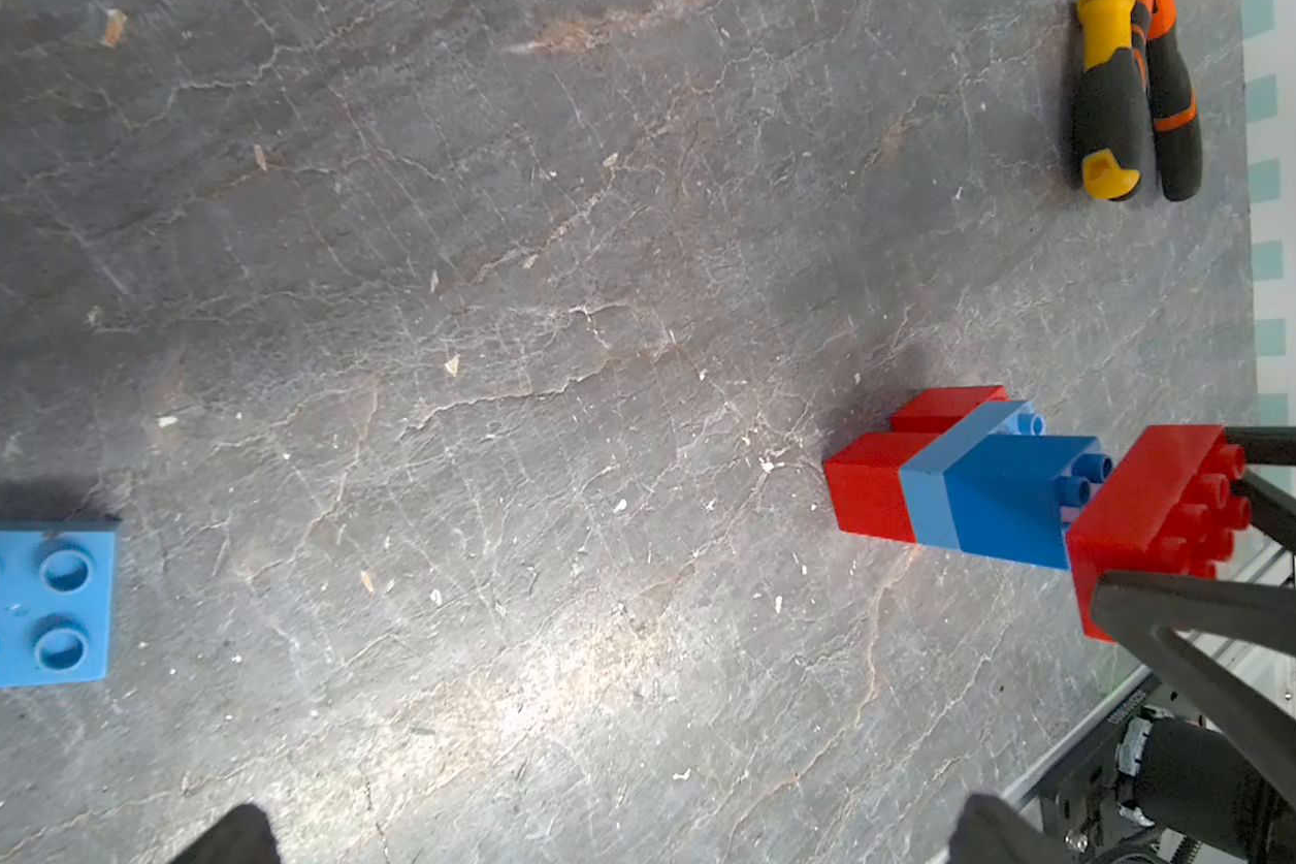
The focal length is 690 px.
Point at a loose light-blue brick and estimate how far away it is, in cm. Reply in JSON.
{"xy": [18, 608], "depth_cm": 14.9}
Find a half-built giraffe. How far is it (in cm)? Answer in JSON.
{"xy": [995, 499], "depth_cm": 24.6}
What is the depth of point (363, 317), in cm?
20.2
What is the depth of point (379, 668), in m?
0.208
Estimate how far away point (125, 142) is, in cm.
17.1
